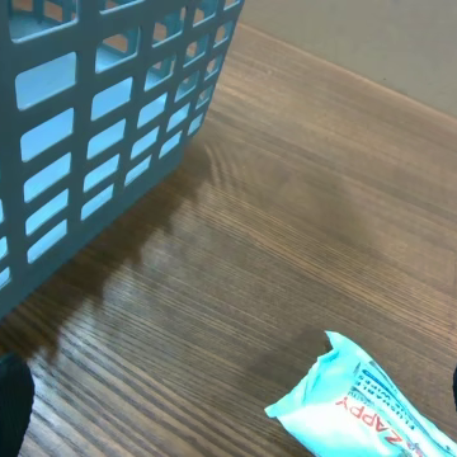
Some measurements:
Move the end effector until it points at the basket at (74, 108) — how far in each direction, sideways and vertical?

left by 6.5 cm / up by 4.5 cm

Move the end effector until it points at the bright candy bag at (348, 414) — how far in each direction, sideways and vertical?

right by 4.8 cm / down by 8.7 cm

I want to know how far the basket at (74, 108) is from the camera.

15.6 cm

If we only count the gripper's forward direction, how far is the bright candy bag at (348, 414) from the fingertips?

6.1 cm

